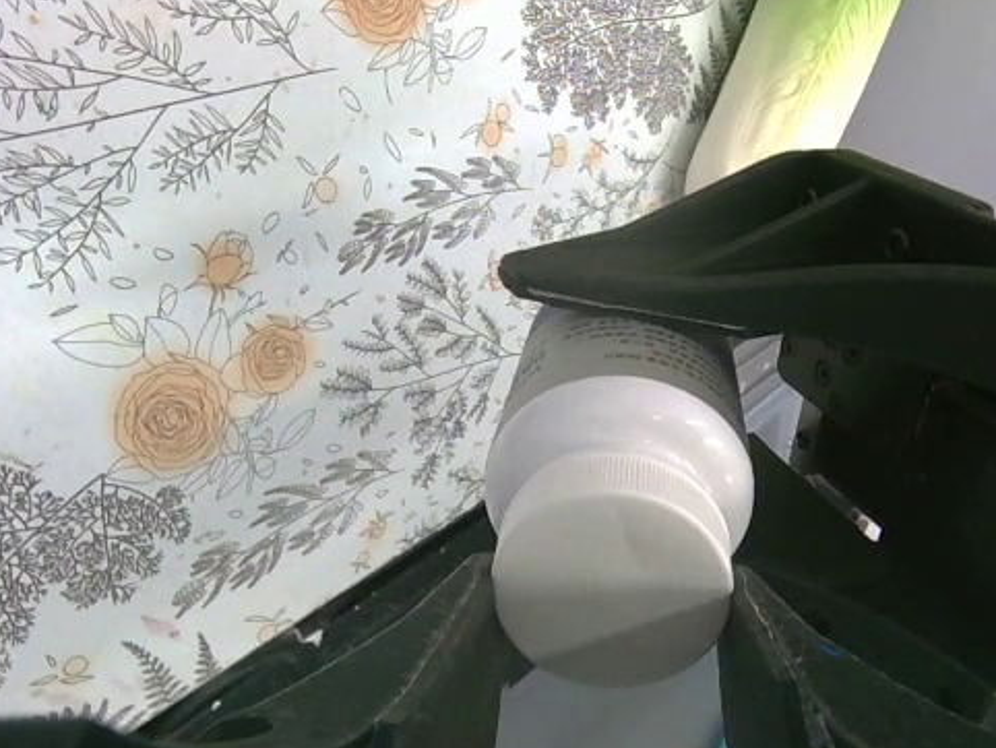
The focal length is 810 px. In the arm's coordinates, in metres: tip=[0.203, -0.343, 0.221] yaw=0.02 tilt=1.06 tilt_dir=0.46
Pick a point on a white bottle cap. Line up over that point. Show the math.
White bottle cap: at (616, 550)
Spot straight below the gripper: (64, 372)
Gap right in the image ~ -0.016 m, after correcting for the viewing angle (in raw pixels, the point is right of the landing spot)
Gap up in the image ~ 0.018 m, after correcting for the viewing angle (in raw pixels, the point is below the landing spot)
Image right, in the arm's axes = (cos(yaw), sin(yaw)) = (cos(0.02), sin(0.02)) = (1.000, 0.020)
Image up, in the arm's axes = (-sin(yaw), cos(yaw)) = (-0.020, 1.000)
Move = gap right * image right + gap up * image up = -0.016 * (1.000, 0.020) + 0.018 * (-0.020, 1.000) = (-0.016, 0.018) m
New position = tip + move = (0.203, -0.343) + (-0.016, 0.018) = (0.187, -0.325) m
Distance to move = sqrt((-0.016)**2 + 0.018**2) = 0.024 m
Lined up already (within 0.02 m)? 0.024 >= 0.02, so no
